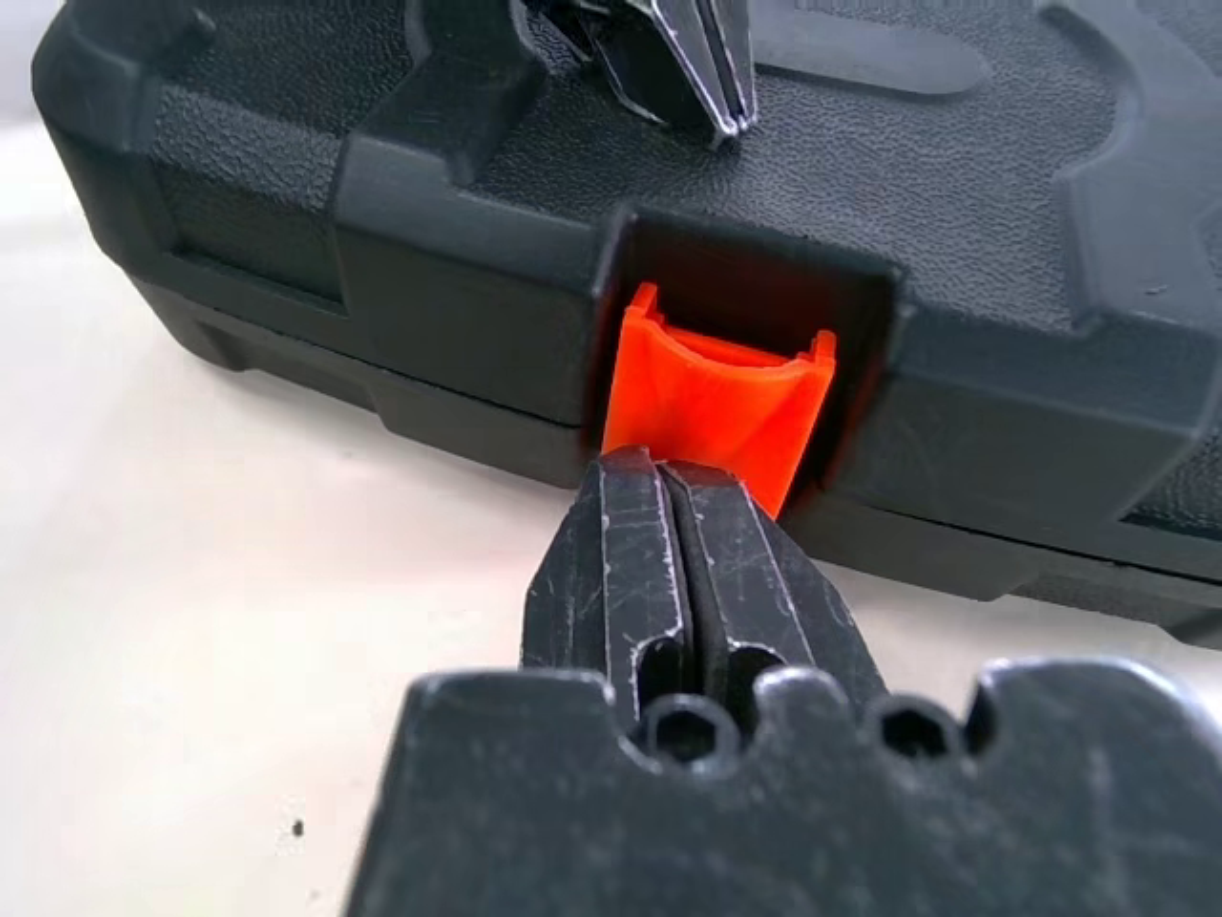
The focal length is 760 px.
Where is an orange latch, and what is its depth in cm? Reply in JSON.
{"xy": [722, 405], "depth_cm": 8.9}
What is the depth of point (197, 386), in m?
0.162
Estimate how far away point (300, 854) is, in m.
0.113
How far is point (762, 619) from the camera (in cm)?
6.3
